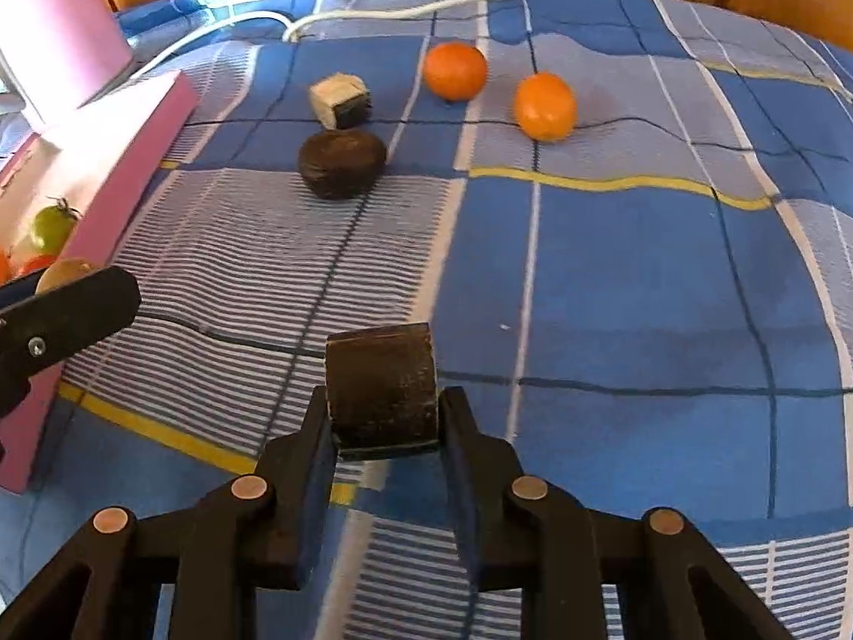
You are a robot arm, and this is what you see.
Prompt: The blue checked cloth near (728, 302): which way does the green tomato near (52, 224) have to move to get there, right or left?
Response: Right

Prompt: Is the dark round fruit near (336, 163) less than 18 millimetres in width? True or false?
Response: False

Prompt: Looking at the picture, would you say the green tomato near (52, 224) is left or right of the dark round fruit near (336, 163)?
Response: Left

